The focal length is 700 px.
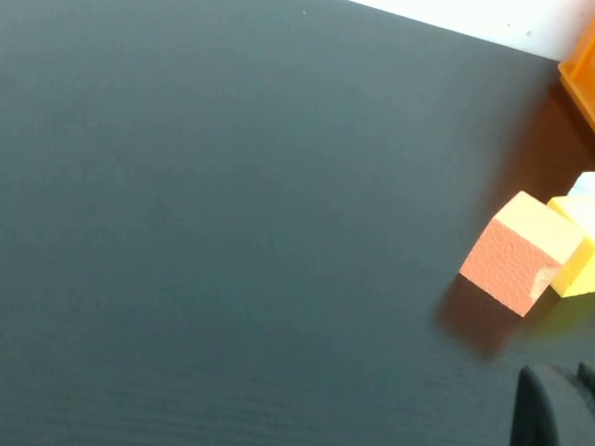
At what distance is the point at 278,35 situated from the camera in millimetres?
492

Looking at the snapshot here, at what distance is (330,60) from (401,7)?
14.2 cm

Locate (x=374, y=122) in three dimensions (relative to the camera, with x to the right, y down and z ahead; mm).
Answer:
(48, -63, 439)

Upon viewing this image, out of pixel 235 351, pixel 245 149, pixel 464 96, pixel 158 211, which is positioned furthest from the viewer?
pixel 464 96

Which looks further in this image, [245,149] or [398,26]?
[398,26]

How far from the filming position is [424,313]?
0.317m

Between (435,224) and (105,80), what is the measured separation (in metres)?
0.194

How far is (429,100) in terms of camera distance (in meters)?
0.485

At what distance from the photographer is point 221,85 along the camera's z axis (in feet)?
1.372

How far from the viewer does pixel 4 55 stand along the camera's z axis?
1.233 ft

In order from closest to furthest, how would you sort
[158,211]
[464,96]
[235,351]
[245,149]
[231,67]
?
[235,351], [158,211], [245,149], [231,67], [464,96]

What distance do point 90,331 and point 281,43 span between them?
0.942 feet

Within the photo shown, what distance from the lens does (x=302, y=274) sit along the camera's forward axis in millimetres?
313

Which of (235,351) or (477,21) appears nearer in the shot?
(235,351)

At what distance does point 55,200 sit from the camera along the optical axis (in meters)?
0.303

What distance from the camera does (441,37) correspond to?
0.579m

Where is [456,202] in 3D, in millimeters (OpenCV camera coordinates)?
(89, -11, 396)

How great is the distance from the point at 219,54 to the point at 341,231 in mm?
166

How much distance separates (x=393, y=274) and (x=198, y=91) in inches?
6.33

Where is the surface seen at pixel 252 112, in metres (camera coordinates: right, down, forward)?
(-0.026, -0.064, 0.405)

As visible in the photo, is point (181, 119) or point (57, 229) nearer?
point (57, 229)

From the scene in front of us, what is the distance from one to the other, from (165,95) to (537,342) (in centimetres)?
23.2

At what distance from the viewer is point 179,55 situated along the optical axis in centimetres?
43.0
